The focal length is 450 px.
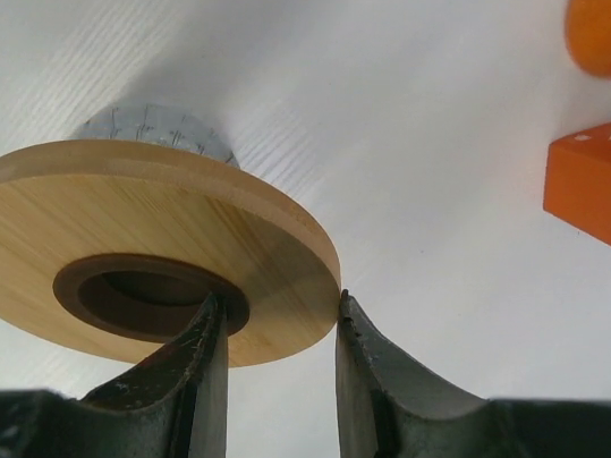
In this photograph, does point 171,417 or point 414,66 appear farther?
point 414,66

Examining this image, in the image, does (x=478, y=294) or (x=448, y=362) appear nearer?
(x=478, y=294)

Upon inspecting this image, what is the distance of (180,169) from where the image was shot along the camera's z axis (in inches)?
3.84

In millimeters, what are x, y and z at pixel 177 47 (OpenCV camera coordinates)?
(-72, -102, 250)

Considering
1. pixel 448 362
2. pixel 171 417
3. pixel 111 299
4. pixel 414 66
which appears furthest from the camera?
pixel 448 362

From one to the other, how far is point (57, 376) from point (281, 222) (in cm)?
30.2

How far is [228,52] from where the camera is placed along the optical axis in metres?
0.257

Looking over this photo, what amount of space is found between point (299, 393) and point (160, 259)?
6.1cm

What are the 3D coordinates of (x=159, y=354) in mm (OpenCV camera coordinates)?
(-32, 27, 96)

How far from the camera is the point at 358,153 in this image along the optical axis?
301 millimetres

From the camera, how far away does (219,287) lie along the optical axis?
125 millimetres

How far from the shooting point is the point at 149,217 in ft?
0.336

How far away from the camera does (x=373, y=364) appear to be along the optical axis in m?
0.086

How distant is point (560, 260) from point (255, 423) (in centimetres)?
41.3

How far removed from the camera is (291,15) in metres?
0.256

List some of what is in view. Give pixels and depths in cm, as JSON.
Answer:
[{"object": "orange carton", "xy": [605, 188], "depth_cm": 29.0}]

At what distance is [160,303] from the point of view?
0.157m

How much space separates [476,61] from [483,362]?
274 mm
